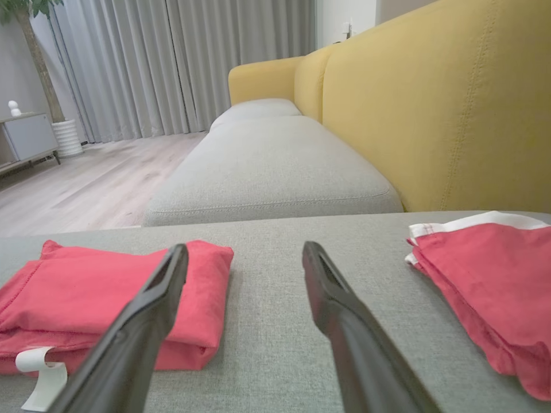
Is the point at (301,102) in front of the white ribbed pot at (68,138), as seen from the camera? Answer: yep
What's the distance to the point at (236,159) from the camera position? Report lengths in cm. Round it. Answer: 74 centimeters
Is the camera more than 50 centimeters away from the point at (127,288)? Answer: nope
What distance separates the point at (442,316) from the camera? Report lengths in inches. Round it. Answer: 9 inches
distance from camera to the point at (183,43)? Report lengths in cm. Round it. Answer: 325 centimeters
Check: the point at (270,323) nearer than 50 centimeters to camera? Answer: yep
